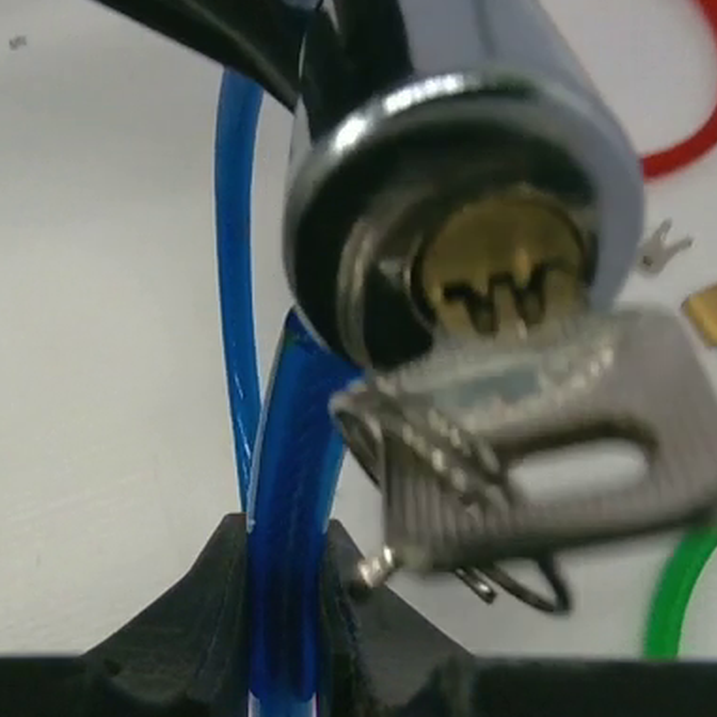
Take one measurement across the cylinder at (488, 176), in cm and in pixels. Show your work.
Actual span ~ 3.4 cm
Opposite edges: (288, 176), (640, 176)
Span in pixels = 640 - 288 = 352 px
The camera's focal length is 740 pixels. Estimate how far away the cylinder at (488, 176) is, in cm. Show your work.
Distance from the camera = focal length * actual span / span in pixels = 740 * 3.4 / 352 = 7.1 cm
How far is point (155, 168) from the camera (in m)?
0.394
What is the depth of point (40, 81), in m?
0.418
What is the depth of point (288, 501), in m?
0.105
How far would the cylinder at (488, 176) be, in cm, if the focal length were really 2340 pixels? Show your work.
Distance from the camera = focal length * actual span / span in pixels = 2340 * 3.4 / 352 = 22.6 cm
